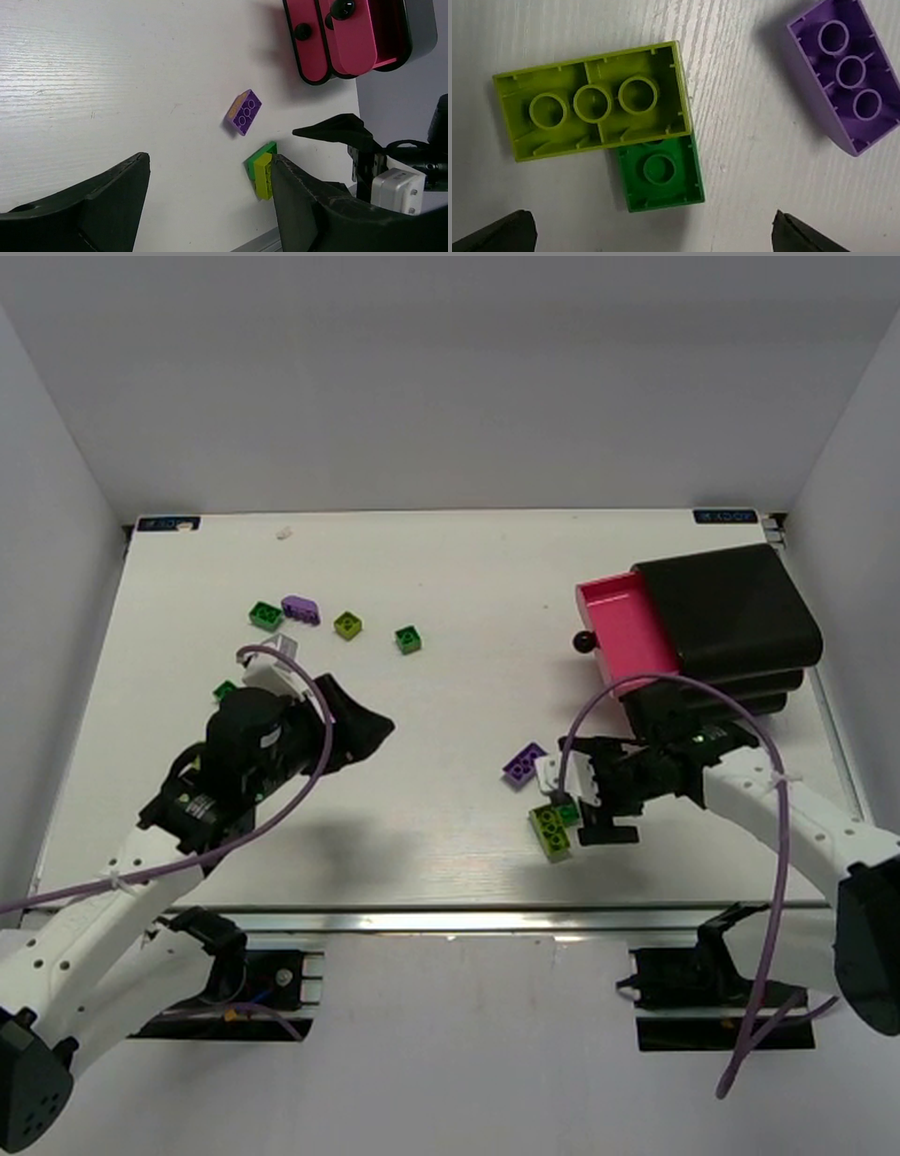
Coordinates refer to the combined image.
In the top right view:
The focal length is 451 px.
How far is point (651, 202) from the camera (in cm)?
18.2
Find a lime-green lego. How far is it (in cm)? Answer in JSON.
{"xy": [591, 101], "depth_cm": 15.9}
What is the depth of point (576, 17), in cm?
17.2
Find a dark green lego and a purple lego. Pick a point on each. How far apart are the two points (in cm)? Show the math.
Dark green lego: pixel (661, 174), depth ≈ 17.9 cm
Purple lego: pixel (847, 67), depth ≈ 18.4 cm
Offset across the image ≈ 8.9 cm
Depth offset = 18.4 - 17.9 = 0.5 cm
Distance = √(offset across the image² + depth offset²) = √(8.9² + 0.5²) = 8.9 cm
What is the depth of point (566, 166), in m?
0.18
